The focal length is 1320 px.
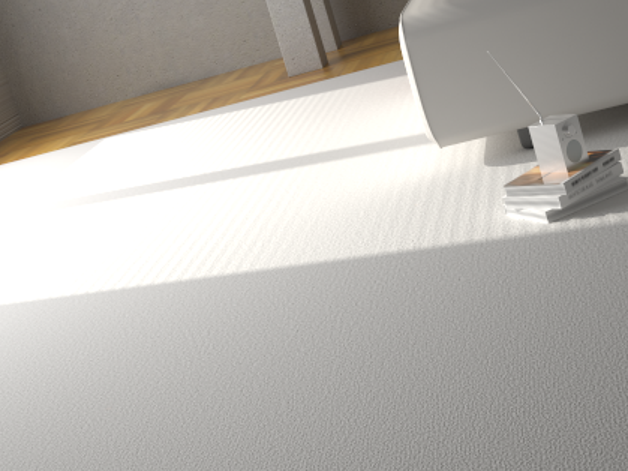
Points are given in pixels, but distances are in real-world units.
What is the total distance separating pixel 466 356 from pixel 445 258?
0.68 metres

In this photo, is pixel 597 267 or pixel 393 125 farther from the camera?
pixel 393 125

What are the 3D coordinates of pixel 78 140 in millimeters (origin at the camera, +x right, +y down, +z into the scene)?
(-1319, -529, 7352)

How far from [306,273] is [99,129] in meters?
4.12

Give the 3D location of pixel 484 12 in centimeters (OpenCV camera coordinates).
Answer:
(52, -68, 408)

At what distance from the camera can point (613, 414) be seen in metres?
2.36

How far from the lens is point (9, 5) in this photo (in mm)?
8453

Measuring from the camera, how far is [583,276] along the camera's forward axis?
9.97ft

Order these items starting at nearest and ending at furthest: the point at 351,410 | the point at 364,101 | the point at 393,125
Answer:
the point at 351,410 < the point at 393,125 < the point at 364,101

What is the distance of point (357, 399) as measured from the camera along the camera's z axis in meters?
2.71

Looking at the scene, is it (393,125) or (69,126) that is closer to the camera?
(393,125)

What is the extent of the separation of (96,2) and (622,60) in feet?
16.4

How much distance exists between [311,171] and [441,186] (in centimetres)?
83

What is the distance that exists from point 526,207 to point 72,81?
5.52 meters

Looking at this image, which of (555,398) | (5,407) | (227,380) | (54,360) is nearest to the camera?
(555,398)

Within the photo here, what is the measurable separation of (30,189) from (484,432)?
4166mm

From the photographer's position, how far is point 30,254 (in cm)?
485

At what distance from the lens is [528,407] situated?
2474 mm

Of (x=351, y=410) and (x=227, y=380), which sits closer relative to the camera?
(x=351, y=410)

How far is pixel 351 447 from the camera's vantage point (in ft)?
8.22

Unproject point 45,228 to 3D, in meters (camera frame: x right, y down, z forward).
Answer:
(-1.07, -0.02, 5.22)

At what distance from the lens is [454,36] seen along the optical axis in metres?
4.10

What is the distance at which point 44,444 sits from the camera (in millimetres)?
2940
